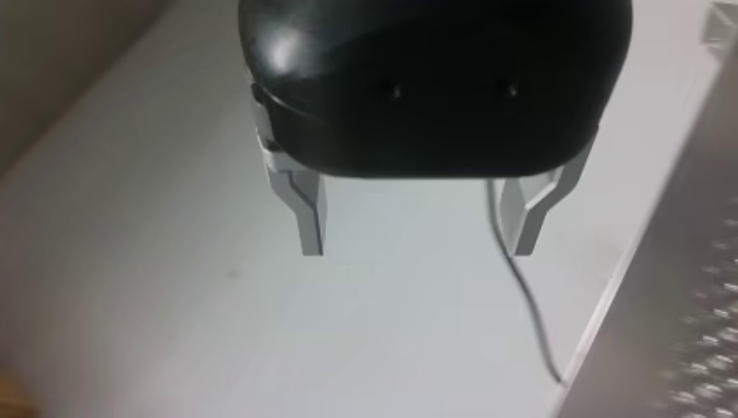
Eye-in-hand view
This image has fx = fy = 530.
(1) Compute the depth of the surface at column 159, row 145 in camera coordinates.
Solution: Around 1.72 meters.
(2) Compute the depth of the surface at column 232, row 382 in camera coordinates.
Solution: Around 1.19 meters.
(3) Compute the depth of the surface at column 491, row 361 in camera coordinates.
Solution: Around 1.07 meters.
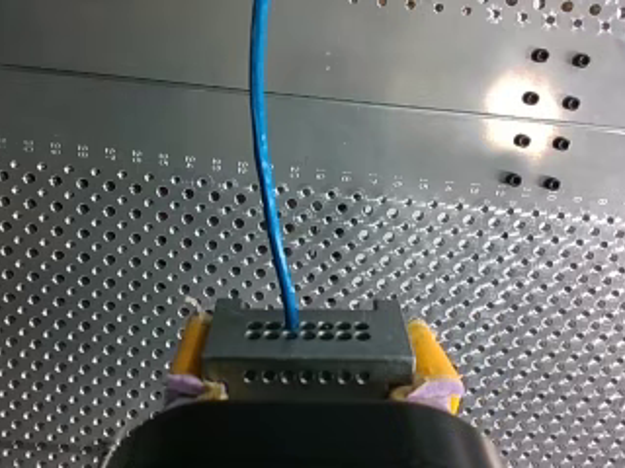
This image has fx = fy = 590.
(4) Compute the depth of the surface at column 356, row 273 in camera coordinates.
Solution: Around 0.47 meters.
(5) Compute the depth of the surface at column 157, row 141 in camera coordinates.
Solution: Around 0.44 meters.
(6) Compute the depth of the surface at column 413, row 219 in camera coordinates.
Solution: Around 0.46 meters.
